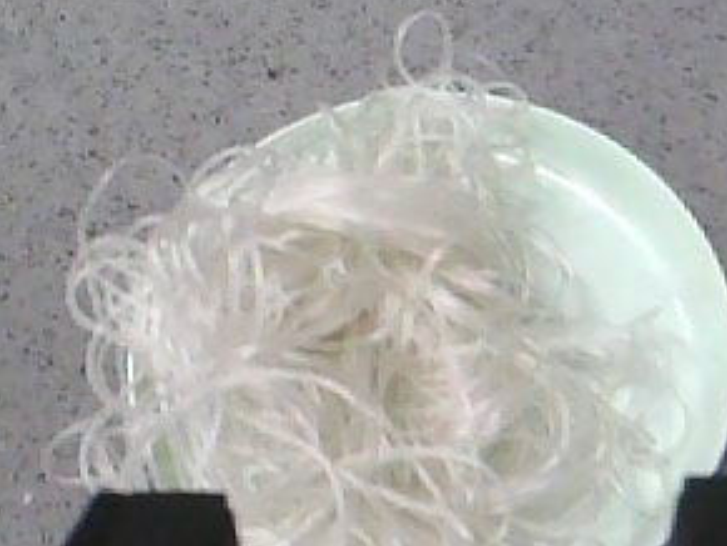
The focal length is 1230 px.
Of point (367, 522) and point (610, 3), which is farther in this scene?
point (610, 3)

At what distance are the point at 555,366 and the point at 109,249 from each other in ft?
0.523

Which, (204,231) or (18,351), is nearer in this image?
(204,231)

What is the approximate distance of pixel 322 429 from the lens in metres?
0.315

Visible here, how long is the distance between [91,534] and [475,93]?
32.5cm

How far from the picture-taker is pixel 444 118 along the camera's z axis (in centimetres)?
41.7

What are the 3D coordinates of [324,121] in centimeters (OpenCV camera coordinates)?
(-1.3, -5.1, 41.5)

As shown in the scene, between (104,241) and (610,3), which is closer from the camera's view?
(104,241)

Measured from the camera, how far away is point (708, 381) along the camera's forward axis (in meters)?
0.361

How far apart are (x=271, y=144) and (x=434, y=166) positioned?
5.6cm

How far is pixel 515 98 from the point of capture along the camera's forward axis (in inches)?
17.31

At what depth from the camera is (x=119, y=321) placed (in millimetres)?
401

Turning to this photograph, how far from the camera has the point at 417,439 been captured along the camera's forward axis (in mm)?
322

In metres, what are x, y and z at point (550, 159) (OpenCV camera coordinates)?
(0.063, -0.039, 0.413)

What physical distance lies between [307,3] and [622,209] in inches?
5.89

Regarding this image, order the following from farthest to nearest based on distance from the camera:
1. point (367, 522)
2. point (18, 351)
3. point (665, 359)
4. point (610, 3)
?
1. point (610, 3)
2. point (18, 351)
3. point (665, 359)
4. point (367, 522)

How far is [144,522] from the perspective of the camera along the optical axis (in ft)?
0.354

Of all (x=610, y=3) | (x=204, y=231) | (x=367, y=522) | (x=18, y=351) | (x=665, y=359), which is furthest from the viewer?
(x=610, y=3)

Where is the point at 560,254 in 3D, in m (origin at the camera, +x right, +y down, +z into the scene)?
(0.065, -0.006, 0.402)

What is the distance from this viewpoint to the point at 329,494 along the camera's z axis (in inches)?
12.58

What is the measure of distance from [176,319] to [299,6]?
177 millimetres

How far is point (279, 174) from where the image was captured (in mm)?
355

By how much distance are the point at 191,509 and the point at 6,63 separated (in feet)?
1.248
